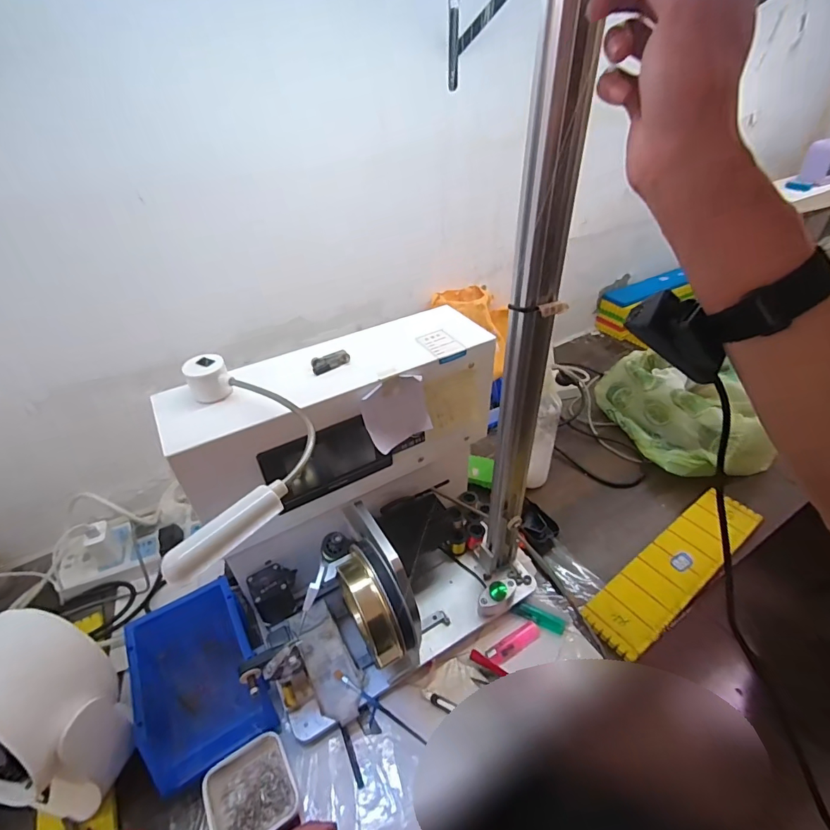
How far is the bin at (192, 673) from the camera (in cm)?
51.9
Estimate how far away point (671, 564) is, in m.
0.61
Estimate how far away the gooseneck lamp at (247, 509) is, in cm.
35.2
